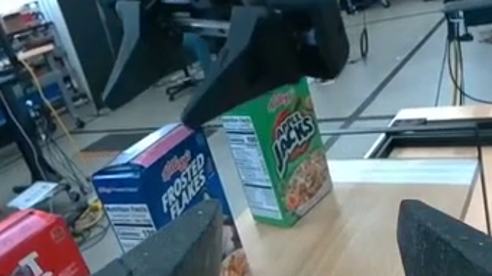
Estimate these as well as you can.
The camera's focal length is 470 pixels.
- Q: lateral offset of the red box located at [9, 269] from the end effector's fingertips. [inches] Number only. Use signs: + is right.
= -5.2
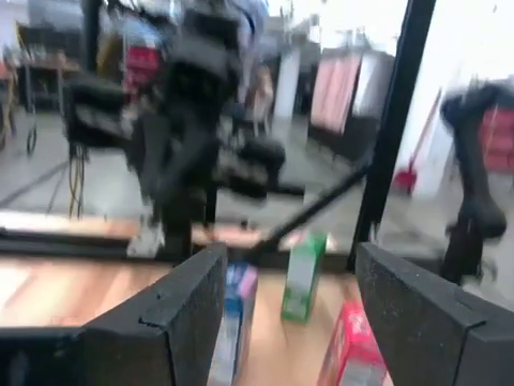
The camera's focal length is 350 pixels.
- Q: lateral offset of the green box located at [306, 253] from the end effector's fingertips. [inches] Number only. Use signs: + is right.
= 2.2
